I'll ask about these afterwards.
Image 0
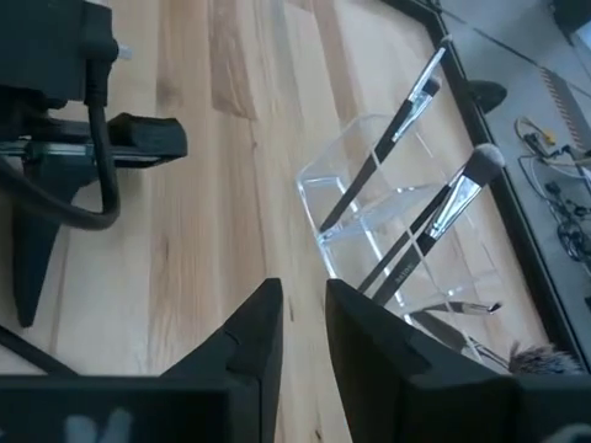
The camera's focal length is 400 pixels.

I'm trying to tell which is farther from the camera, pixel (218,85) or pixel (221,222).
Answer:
Pixel (218,85).
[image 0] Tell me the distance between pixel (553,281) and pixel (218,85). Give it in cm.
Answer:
39.7 centimetres.
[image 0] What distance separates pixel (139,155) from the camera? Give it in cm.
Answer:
20.5 centimetres.
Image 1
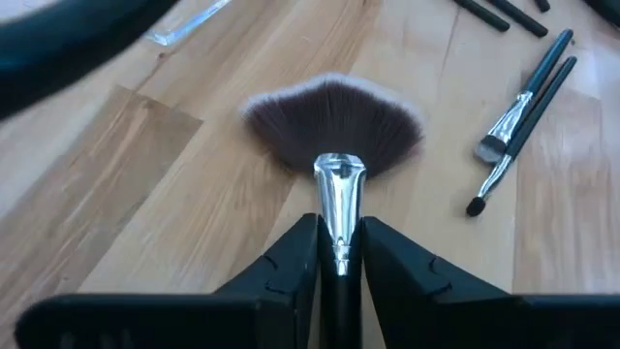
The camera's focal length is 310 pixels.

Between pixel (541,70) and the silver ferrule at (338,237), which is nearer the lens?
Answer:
The silver ferrule at (338,237).
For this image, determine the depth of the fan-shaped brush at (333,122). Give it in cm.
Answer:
12.5 centimetres.
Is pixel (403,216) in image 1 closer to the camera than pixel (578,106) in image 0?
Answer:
Yes.
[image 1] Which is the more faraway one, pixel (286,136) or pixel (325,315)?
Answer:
Pixel (286,136).
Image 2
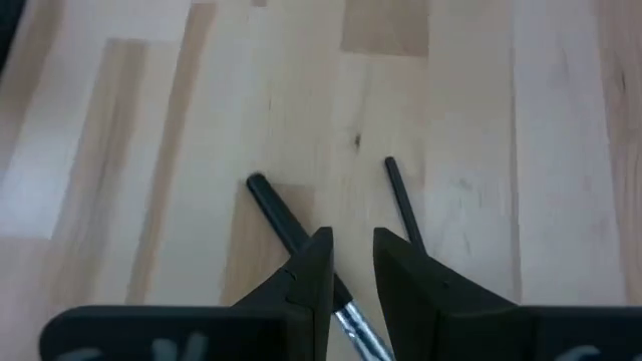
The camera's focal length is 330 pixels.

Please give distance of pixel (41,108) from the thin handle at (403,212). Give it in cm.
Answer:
19.4 centimetres.
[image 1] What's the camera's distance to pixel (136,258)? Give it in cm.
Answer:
9.3 centimetres.
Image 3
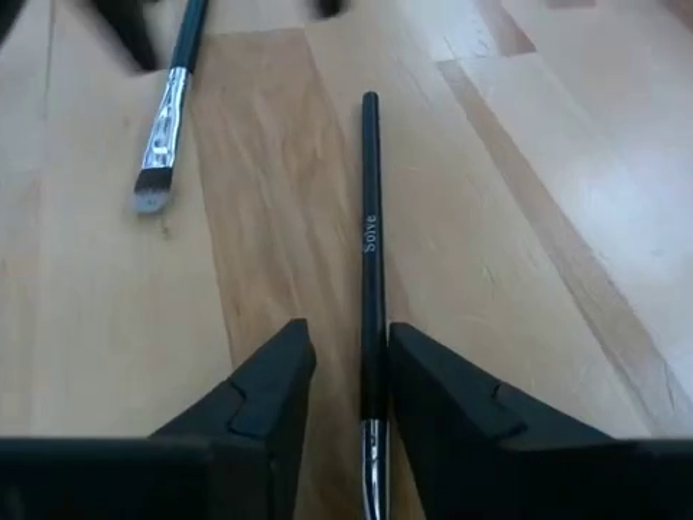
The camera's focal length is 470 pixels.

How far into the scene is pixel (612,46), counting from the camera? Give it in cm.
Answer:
16.3 centimetres.
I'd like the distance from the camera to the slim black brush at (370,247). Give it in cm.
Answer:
11.2 centimetres.
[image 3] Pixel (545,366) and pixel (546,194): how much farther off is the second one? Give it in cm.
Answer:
2.3 centimetres.
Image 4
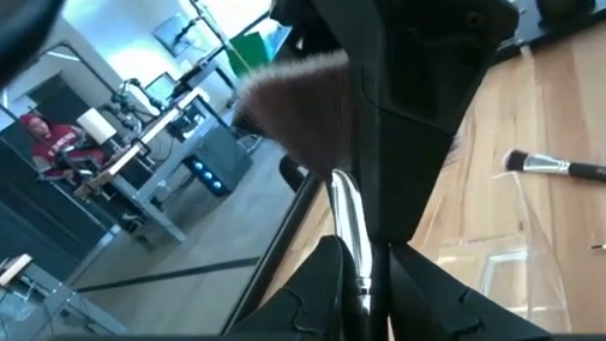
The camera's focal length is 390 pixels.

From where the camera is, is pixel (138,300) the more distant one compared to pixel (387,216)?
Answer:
Yes.
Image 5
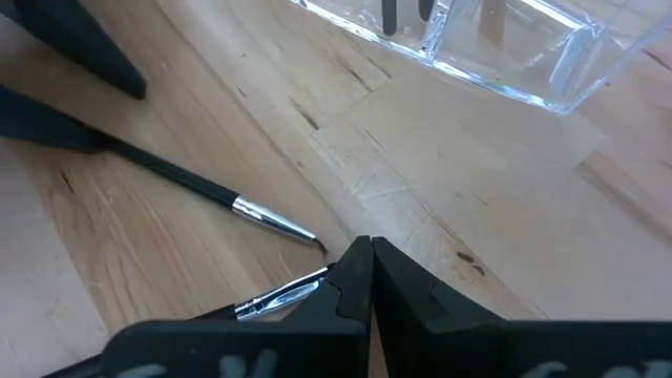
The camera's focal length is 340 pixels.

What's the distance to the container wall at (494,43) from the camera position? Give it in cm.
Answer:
12.9 centimetres.
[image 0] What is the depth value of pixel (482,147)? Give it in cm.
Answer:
26.1 centimetres.
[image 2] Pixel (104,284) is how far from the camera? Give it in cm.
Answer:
14.9 centimetres.
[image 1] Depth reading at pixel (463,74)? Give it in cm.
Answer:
13.9 centimetres.
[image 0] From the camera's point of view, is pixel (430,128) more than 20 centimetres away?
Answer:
Yes.
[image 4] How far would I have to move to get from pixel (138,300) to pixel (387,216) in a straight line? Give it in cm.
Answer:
333.9 centimetres.
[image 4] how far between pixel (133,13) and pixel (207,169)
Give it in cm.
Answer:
192.3 centimetres.
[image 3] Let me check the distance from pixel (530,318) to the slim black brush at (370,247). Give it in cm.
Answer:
4.0 centimetres.
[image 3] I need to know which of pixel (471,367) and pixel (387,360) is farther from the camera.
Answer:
Pixel (387,360).
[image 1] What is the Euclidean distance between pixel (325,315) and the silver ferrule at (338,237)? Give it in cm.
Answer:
2.4 centimetres.
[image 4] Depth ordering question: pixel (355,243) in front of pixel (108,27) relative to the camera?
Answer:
Yes.
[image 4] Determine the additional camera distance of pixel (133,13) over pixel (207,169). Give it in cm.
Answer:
62.3 centimetres.
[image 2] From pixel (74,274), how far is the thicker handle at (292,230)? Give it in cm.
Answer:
10.6 centimetres.
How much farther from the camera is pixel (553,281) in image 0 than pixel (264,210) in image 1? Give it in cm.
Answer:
33.7 centimetres.
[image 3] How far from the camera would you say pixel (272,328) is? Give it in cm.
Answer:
10.2 centimetres.
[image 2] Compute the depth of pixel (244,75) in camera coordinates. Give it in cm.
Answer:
16.8 centimetres.
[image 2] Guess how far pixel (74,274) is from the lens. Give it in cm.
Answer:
15.1 centimetres.
